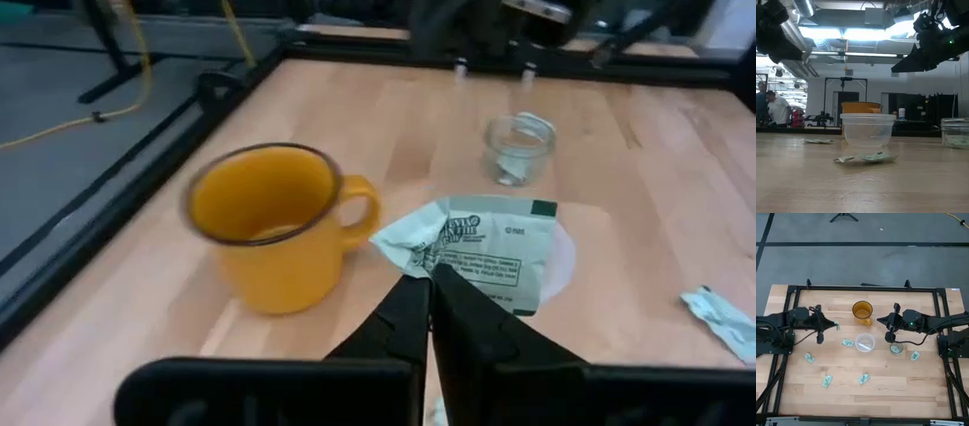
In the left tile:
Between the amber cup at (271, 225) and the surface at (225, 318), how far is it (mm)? 87 mm.
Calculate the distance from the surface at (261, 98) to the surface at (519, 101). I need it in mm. 383 mm.
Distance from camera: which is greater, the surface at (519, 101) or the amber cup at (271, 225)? The surface at (519, 101).
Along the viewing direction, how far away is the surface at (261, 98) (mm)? 573 mm.
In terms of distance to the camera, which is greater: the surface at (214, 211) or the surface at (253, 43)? The surface at (253, 43).
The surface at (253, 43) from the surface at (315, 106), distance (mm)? 2787 mm.
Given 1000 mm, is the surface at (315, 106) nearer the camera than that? Yes.
